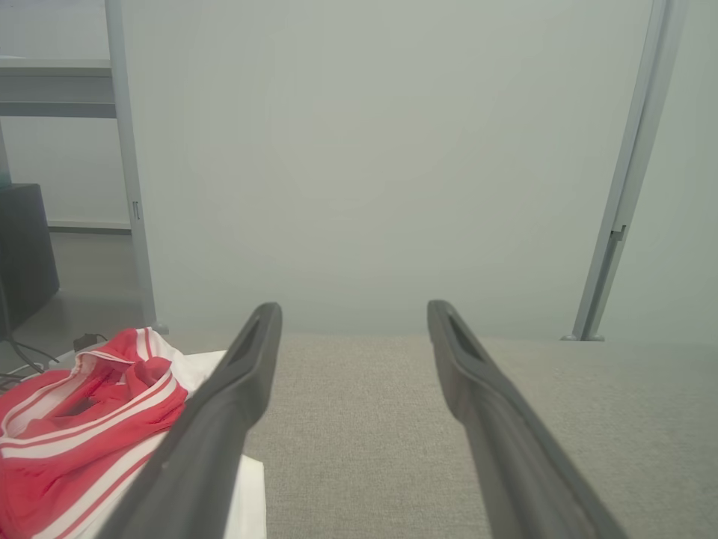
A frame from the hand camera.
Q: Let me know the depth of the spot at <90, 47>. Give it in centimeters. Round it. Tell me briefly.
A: I'd estimate 222 centimeters.
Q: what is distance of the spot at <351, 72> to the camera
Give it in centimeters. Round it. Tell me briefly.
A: Close to 67 centimeters.
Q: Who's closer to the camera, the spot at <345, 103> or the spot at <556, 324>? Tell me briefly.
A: The spot at <345, 103>, by the look of it.
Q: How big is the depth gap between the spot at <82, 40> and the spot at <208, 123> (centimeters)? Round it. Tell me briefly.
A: The spot at <82, 40> is farther by 156 centimeters.
